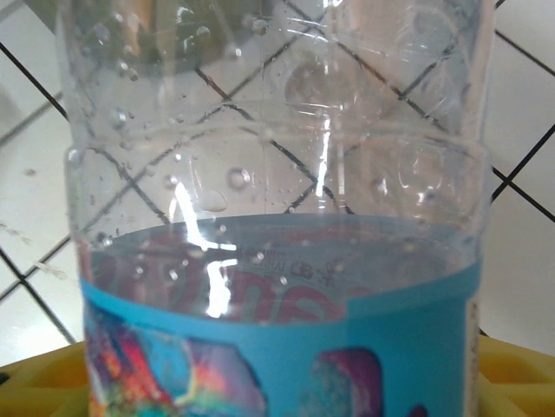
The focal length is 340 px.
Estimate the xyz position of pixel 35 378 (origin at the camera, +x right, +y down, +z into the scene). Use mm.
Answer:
(-45, 31, 63)

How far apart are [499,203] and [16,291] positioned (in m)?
0.35

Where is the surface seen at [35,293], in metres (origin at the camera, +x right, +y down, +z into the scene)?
(-0.170, 0.057, 0.239)

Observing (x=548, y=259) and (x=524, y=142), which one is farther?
(x=524, y=142)

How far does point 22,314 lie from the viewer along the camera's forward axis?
23.6cm

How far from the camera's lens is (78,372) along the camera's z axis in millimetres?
71

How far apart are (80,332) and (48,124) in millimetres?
163

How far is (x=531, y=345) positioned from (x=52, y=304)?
32.7 cm

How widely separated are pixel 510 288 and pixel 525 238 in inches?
1.53

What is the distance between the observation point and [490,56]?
0.907ft

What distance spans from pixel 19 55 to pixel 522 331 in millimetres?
439

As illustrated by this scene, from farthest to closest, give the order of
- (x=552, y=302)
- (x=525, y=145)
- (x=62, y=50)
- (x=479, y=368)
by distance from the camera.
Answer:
(x=62, y=50) → (x=525, y=145) → (x=552, y=302) → (x=479, y=368)

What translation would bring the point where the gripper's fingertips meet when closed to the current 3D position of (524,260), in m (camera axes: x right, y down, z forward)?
(0.172, -0.001, 0.146)

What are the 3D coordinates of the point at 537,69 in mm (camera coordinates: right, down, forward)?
(210, -115, 274)

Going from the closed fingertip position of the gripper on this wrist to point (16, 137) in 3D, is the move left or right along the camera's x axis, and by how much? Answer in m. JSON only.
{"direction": "left", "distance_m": 0.208}

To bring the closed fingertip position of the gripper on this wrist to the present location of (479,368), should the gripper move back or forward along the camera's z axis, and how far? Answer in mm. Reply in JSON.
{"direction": "back", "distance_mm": 25}

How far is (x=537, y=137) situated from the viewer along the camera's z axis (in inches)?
10.25

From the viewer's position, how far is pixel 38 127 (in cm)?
26.9

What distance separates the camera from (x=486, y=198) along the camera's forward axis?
250 millimetres

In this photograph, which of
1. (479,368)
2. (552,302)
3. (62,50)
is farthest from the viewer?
(62,50)

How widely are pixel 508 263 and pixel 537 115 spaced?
0.12 m

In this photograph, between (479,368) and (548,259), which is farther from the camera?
(548,259)

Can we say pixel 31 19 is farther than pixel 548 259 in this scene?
Yes

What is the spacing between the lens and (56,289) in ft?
0.78

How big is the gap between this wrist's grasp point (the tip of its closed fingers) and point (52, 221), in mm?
232

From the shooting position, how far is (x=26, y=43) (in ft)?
0.94

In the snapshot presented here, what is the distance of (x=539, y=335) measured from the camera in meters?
0.23
